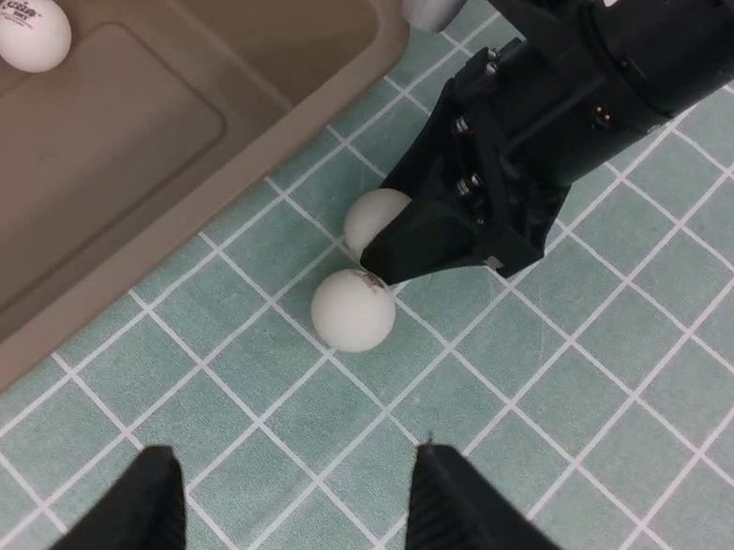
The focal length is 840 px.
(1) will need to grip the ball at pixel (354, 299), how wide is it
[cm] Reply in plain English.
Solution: The ball at pixel (354, 299) is roughly 3.8 cm across.
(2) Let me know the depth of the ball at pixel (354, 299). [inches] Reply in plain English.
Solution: Looking through the camera, the ball at pixel (354, 299) is about 14.8 in away.
